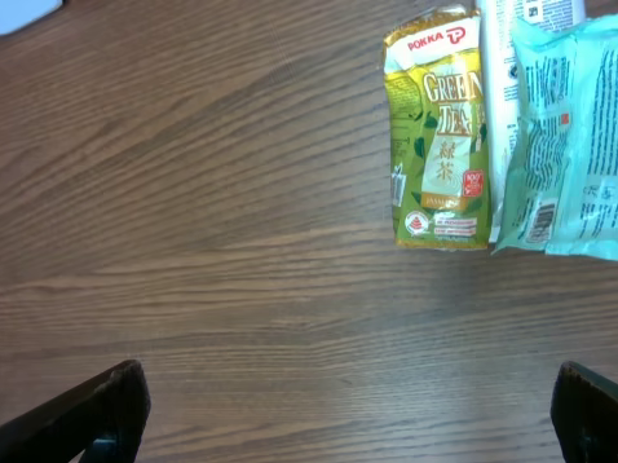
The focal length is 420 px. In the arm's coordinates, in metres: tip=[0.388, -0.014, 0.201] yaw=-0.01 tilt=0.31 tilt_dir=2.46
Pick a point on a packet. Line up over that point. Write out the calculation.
Packet: pixel (431, 49)
Going straight down, the gripper lands at: (416, 228)
Offset right in the picture ≈ 0.004 m
Offset up in the picture ≈ 0.097 m
Picture right, in the arm's axes = (cos(yaw), sin(yaw)) = (cos(-0.01), sin(-0.01)) = (1.000, -0.010)
Picture up, in the arm's axes = (-sin(yaw), cos(yaw)) = (0.010, 1.000)
Move = offset right × picture right + offset up × picture up = 0.004 × (1.000, -0.010) + 0.097 × (0.010, 1.000) = (0.005, 0.097) m
Goal = tip + move = (0.388, -0.014) + (0.005, 0.097) = (0.393, 0.083) m
Distance to move = √(0.005² + 0.097²) = 0.097 m
Already lined up (within 0.02 m)? 0.097 ≥ 0.02, so no
